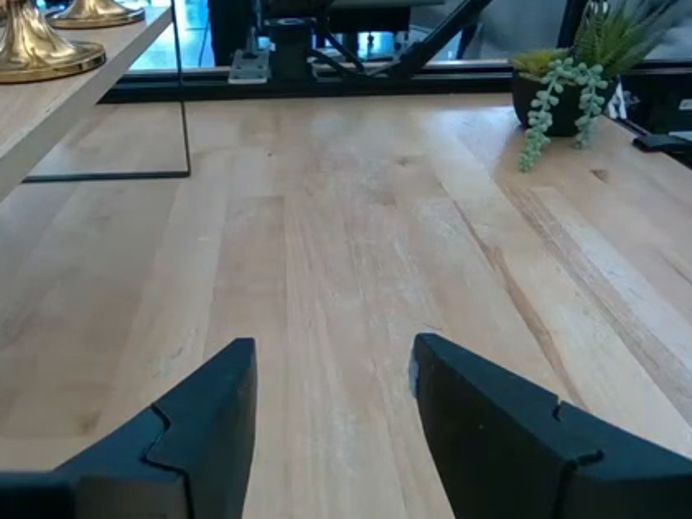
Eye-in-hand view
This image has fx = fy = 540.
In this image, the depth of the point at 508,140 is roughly 58.9 centimetres.
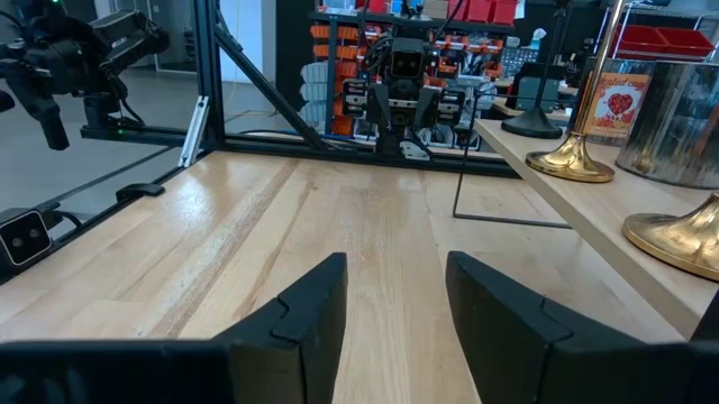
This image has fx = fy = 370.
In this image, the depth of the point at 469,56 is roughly 214.9 centimetres.
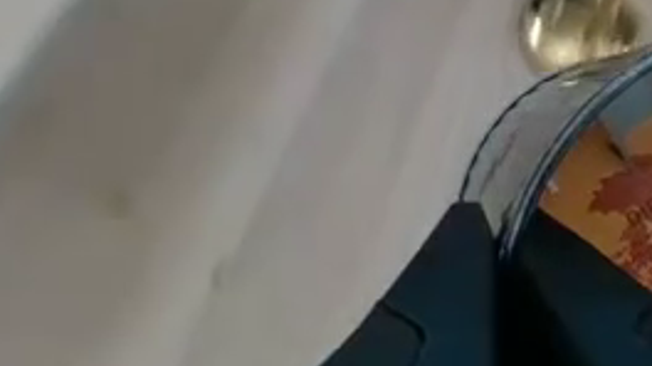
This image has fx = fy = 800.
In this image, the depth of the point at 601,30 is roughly 39.7 centimetres.
